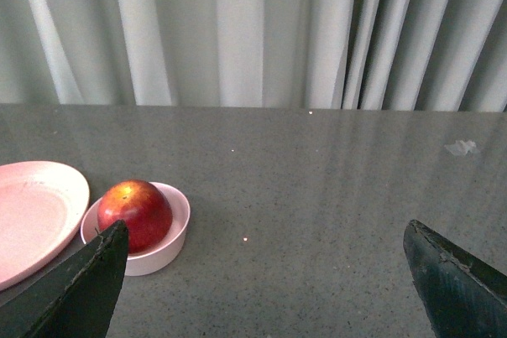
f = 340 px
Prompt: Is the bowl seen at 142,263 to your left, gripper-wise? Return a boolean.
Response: True

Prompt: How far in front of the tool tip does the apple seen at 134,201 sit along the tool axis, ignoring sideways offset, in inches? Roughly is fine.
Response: Approx. 8 inches.

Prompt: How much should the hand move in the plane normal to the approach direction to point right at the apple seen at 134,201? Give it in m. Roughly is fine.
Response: The sideways and vertical offset from the gripper's axis to the apple seen at 134,201 is 0.12 metres to the left and 0.14 metres down.

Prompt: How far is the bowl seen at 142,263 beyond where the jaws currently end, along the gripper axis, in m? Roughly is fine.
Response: 0.17 metres along the approach axis.

